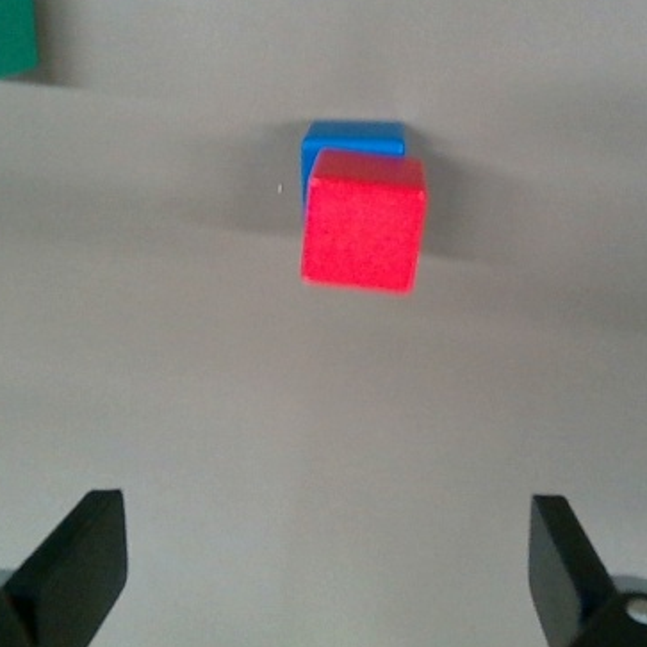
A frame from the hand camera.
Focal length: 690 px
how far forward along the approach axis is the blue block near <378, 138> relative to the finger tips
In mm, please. Approximately 188 millimeters.
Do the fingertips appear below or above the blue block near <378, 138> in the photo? Below.
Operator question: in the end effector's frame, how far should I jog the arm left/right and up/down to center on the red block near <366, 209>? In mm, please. Right 6 millimeters and up 66 millimeters.
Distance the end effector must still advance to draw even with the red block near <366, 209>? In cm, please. Approximately 13.3 centimeters.
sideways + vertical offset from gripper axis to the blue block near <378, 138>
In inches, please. Right 0.5 inches and up 3.9 inches.
